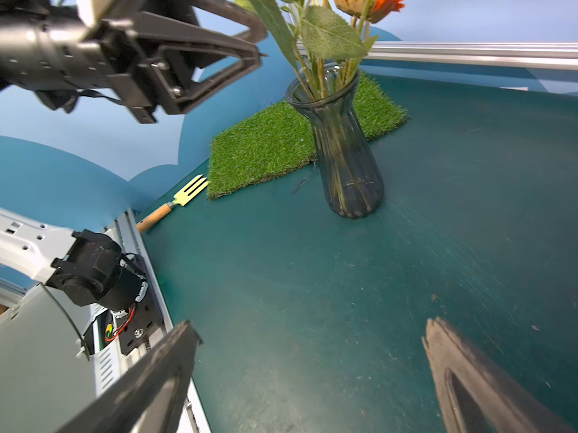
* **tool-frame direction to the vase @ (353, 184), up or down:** Down.
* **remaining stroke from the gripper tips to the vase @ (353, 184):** 30.2 centimetres.
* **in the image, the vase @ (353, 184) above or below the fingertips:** Above.
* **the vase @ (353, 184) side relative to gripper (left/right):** Right.
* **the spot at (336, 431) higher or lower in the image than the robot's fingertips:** Lower.
